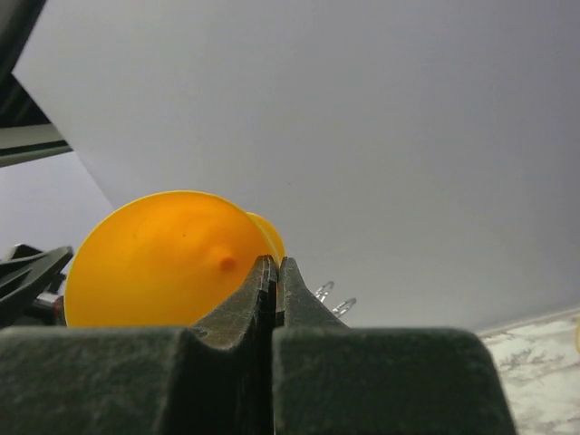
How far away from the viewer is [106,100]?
93.4 cm

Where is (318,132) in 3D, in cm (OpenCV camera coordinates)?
(5.4, -18.4, 74.8)

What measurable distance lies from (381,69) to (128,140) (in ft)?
2.252

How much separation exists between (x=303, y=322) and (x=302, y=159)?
2.369 feet

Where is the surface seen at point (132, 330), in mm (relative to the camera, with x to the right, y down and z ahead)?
(-15, 10, 33)

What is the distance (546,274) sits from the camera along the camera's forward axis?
2.245ft

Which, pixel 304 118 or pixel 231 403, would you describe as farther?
pixel 304 118

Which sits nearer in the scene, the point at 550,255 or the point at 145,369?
the point at 145,369

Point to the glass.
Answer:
[164,264]

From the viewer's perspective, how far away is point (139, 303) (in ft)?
0.521

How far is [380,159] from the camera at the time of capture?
2.372ft

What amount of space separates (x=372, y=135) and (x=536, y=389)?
20.54 inches

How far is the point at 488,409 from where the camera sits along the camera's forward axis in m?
0.028

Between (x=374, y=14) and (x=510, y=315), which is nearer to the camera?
(x=374, y=14)

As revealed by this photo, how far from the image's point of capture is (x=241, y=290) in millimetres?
104

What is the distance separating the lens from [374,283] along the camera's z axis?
836 millimetres

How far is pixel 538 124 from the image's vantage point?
23.81 inches

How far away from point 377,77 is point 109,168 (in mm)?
799
